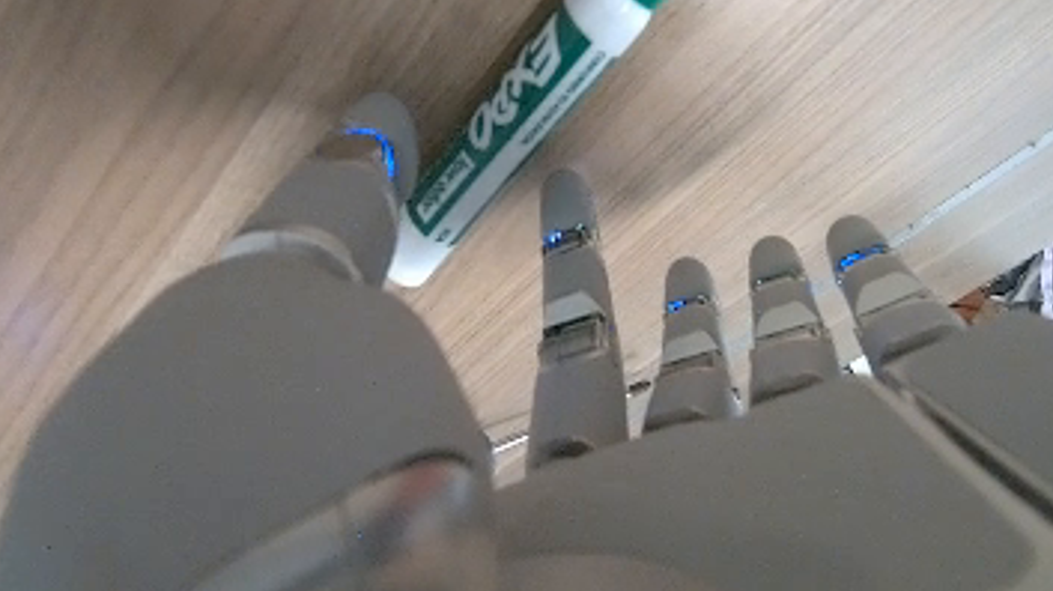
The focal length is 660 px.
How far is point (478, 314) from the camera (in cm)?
25.5
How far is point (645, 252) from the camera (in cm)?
26.9
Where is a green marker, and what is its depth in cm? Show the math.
Location: (553, 64)
Edges: (529, 40), (590, 88)
Apparent size = √((590 − 529)² + (88 − 40)²) = 78 px
Actual size ≈ 1.6 cm
Distance from the camera = focal length × actual size / apparent size = 660 × 1.6 / 78 = 13.5 cm
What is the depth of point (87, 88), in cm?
12.2
